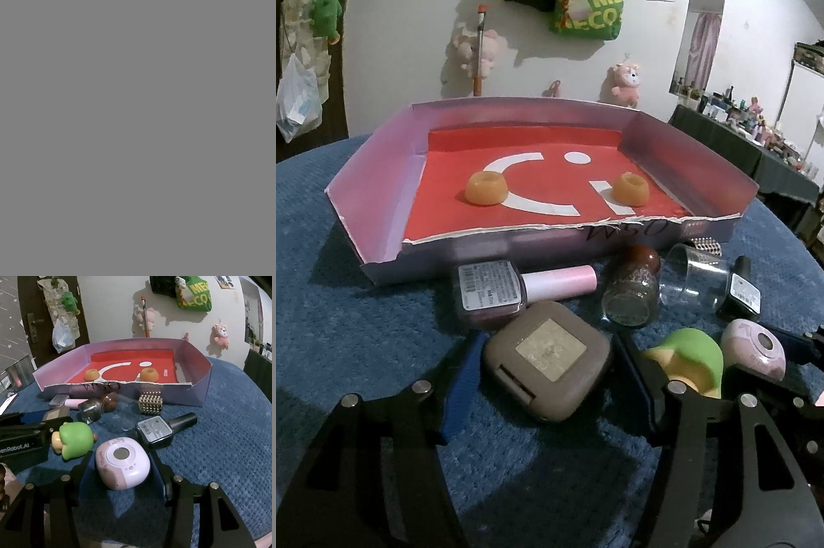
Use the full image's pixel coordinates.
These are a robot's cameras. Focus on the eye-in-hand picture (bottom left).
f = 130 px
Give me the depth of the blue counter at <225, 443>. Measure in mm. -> It's about 116 millimeters away.
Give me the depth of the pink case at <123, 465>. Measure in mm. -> It's about 96 millimeters away.
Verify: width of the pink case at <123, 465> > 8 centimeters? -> no
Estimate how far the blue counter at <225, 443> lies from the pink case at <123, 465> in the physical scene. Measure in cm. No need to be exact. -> Estimated: 13 centimeters.
